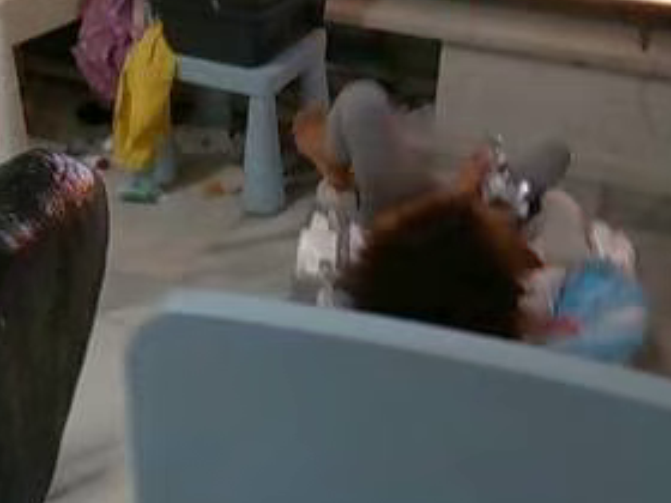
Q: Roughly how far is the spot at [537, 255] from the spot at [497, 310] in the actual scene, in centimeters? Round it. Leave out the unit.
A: 28
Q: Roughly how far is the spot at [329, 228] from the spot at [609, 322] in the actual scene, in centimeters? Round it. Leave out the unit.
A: 36
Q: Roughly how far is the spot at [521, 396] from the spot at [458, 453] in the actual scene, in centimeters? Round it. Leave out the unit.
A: 5
